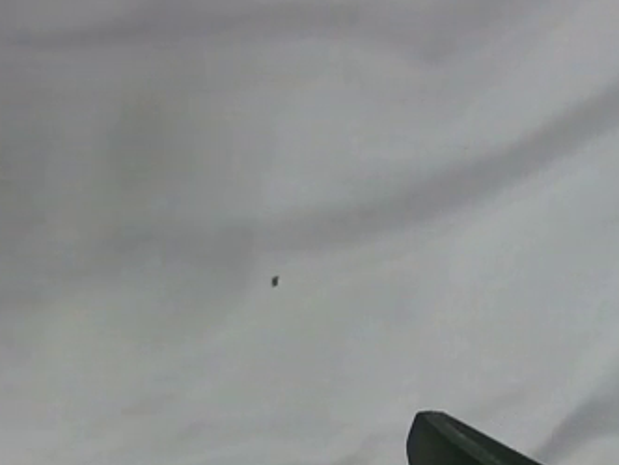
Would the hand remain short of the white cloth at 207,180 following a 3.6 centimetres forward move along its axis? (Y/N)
Y

